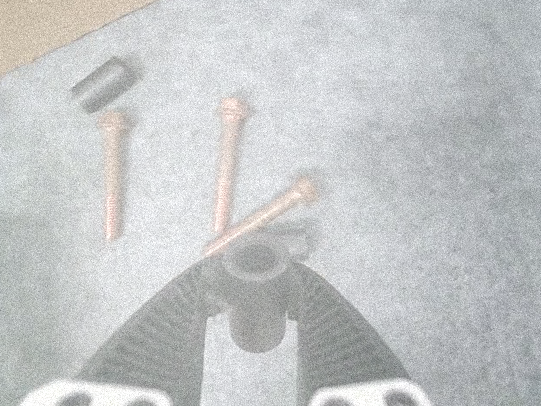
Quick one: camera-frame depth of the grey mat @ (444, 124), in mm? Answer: The depth is 214 mm.
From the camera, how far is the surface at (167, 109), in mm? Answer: That's 235 mm.
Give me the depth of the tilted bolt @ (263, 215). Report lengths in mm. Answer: Its depth is about 217 mm.
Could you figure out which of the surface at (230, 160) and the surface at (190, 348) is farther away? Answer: The surface at (230, 160) sits farther back.
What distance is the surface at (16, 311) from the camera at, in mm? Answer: I'd say 245 mm.
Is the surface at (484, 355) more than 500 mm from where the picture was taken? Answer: nope
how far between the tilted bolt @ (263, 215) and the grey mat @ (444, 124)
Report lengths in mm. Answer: Estimated: 109 mm.
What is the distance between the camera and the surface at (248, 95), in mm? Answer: Approximately 228 mm.
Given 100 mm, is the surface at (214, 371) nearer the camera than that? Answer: nope
